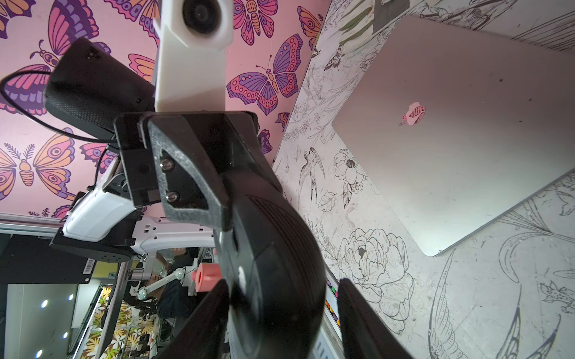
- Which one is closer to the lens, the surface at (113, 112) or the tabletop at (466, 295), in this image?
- The surface at (113, 112) is closer to the camera.
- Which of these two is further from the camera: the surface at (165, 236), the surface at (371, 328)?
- That's the surface at (165, 236).
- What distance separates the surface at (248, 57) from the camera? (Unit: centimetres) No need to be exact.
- Depth: 64 cm.
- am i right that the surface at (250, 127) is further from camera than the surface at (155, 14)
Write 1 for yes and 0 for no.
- 0
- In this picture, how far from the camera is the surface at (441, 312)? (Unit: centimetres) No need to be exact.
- That's 23 cm.
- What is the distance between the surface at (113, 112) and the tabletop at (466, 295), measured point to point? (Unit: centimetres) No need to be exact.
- Around 39 cm, point to point.
